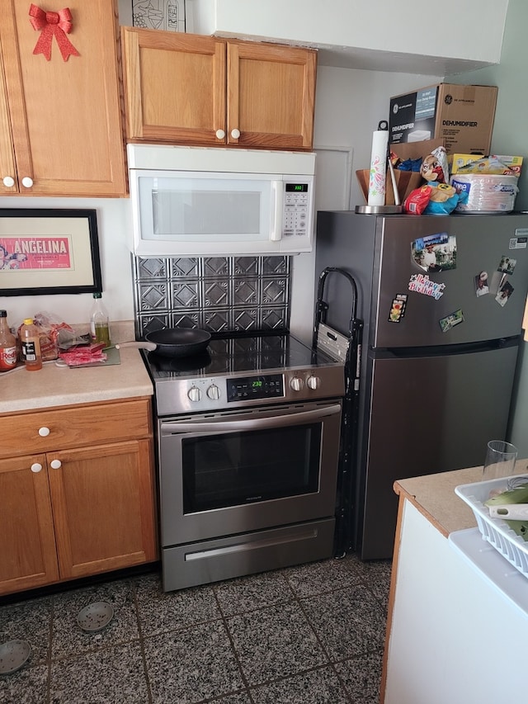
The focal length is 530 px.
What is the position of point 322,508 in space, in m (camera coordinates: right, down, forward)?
(0.26, 0.69, 2.34)

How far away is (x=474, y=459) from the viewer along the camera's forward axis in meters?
2.42

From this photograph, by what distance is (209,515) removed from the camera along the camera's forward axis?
2160mm

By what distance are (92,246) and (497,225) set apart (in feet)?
5.59

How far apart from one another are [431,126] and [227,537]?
6.57 feet

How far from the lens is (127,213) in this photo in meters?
2.25

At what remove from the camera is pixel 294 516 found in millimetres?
2309

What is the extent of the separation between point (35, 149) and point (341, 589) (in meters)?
2.11

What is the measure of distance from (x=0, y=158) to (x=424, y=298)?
1.65 meters

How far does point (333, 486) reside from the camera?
233 centimetres

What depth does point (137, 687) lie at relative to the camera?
5.86 ft

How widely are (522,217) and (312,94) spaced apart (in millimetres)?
982

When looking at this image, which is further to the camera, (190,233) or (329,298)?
(329,298)

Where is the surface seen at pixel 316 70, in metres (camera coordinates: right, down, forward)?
(0.21, -1.13, 2.14)

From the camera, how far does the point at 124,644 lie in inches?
76.8

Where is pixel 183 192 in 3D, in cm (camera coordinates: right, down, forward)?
(-31, -60, 201)

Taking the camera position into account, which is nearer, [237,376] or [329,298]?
[237,376]

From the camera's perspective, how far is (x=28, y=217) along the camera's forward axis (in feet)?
7.31

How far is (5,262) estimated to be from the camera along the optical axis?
224cm

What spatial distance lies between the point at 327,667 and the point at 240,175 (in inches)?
72.4

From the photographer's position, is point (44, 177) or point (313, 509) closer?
point (44, 177)
